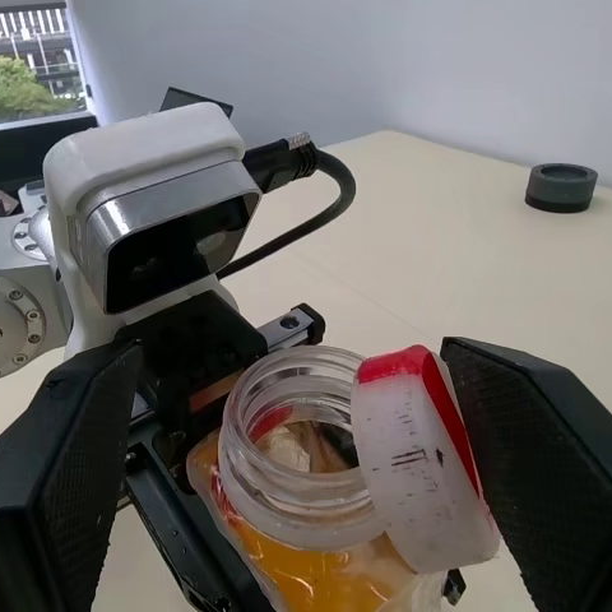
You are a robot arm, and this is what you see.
Operator: width of the white cap? Measure in centimetres.
Robot: 1.8
Operator: How far is the white cap from me, looking through this camera? Measure in centimetres.
Robot: 8.4
Operator: Looking at this picture, how long is the white cap? Measure in centimetres.
Robot: 3.8
